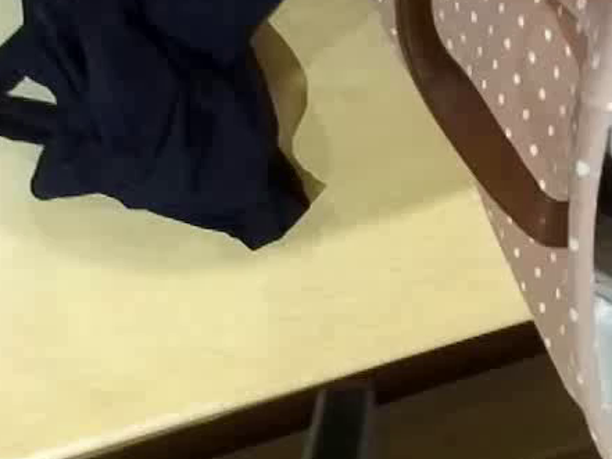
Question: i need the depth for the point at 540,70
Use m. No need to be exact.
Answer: Around 0.33 metres.

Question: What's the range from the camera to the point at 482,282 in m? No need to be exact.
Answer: Around 0.86 metres.

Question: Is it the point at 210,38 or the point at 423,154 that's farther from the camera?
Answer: The point at 423,154.

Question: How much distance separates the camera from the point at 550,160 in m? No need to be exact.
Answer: Around 0.33 metres.

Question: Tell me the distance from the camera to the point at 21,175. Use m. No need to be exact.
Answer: Around 0.80 metres.

